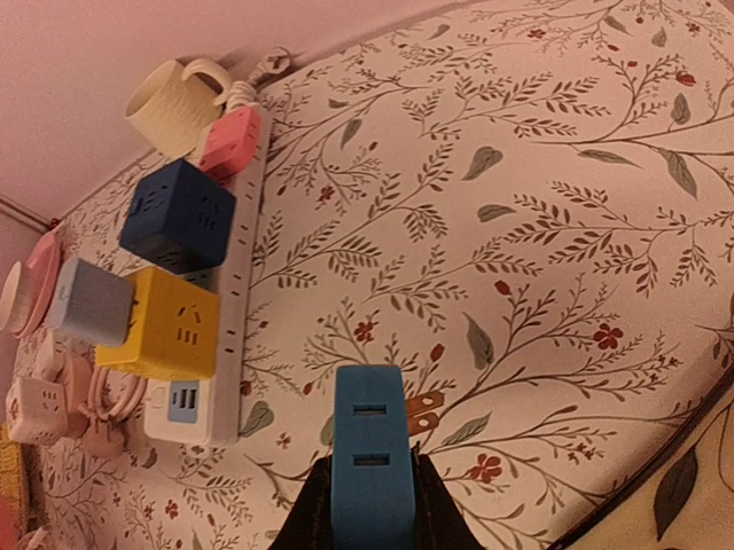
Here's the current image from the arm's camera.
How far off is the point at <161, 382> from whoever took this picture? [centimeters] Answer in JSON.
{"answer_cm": 25.4}

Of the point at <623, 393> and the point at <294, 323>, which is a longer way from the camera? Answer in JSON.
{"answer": "point at <294, 323>"}

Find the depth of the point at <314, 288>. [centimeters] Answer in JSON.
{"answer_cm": 26.1}

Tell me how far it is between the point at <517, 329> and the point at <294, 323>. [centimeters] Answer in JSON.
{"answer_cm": 14.3}

